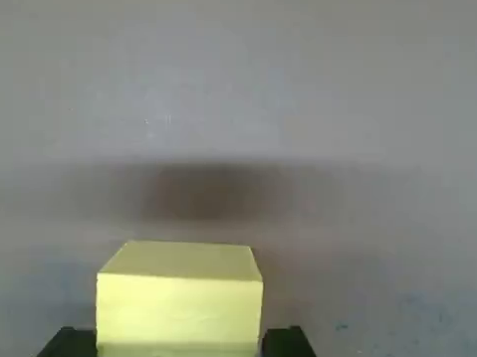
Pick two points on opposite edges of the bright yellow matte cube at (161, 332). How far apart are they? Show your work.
Real span: about 5.8 cm
Edge pixels: (97, 329), (257, 337)
Span in pixels = sqrt((257 - 97)^2 + (337 - 329)^2) = 160 px
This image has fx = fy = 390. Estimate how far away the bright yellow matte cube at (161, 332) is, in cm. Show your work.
Distance from the camera = focal length * real span / span in pixels = 390 * 5.8 / 160 = 14.1 cm
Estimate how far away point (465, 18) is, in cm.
18.3
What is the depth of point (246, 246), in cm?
19.9
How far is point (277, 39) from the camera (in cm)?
18.5
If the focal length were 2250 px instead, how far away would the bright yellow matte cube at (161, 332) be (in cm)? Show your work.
Distance from the camera = focal length * real span / span in pixels = 2250 * 5.8 / 160 = 81.6 cm
